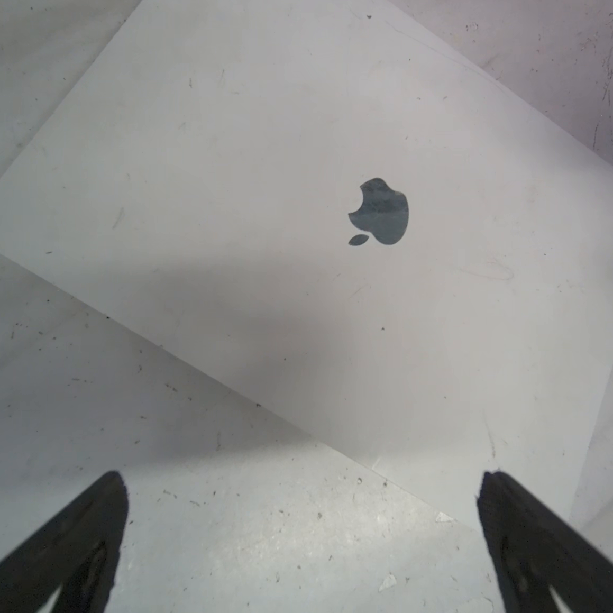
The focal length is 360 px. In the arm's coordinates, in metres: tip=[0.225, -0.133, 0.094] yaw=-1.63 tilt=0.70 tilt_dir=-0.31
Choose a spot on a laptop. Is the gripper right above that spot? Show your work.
Laptop: at (249, 144)
Going straight down, the gripper lands at: (277, 440)
Offset right in the image ~ -0.016 m
Offset up in the image ~ 0.134 m
Image right, in the arm's axes = (cos(yaw), sin(yaw)) = (cos(-1.63), sin(-1.63)) = (-0.059, -0.998)
Image up, in the arm's axes = (-sin(yaw), cos(yaw)) = (0.998, -0.059)
Move = offset right * image right + offset up * image up = -0.016 * (-0.059, -0.998) + 0.134 * (0.998, -0.059) = (0.135, 0.008) m
Goal = tip + move = (0.225, -0.133) + (0.135, 0.008) = (0.360, -0.125) m
Distance to move = sqrt(0.135**2 + 0.008**2) = 0.135 m
Lined up (within 0.02 m)? 0.135 >= 0.02, so no
